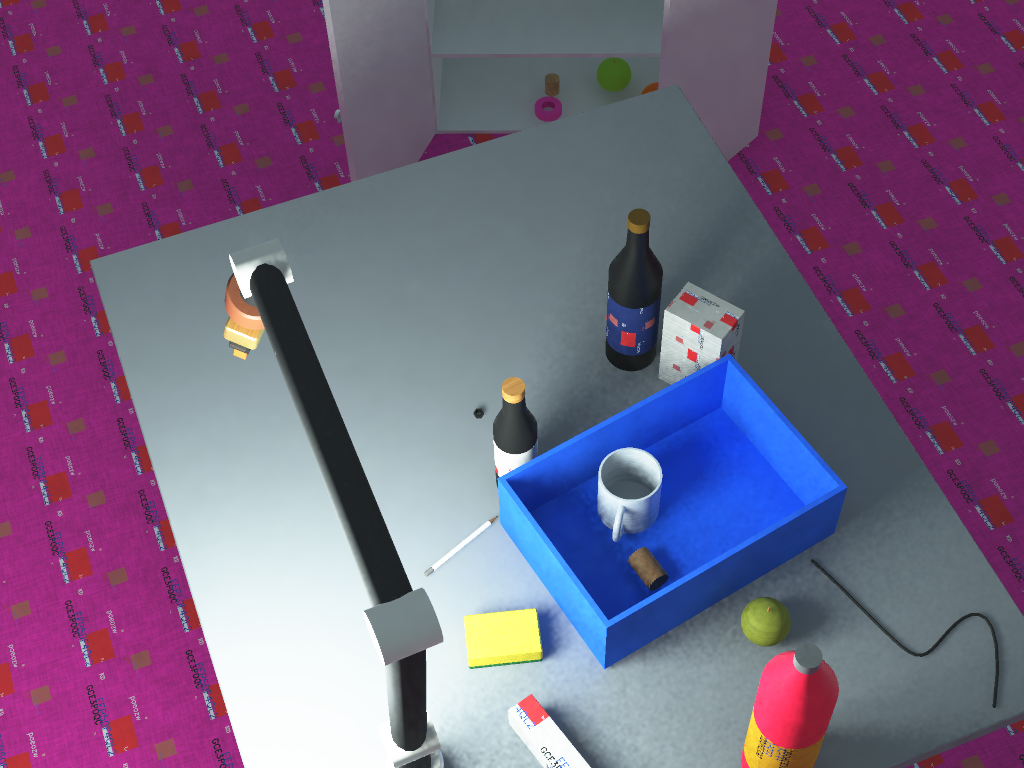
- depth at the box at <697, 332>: 2.16 m
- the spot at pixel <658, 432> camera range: 2.22 m
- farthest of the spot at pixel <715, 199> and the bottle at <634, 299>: The spot at pixel <715, 199>
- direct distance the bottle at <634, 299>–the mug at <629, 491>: 0.27 m
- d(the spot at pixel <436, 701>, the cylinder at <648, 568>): 0.33 m
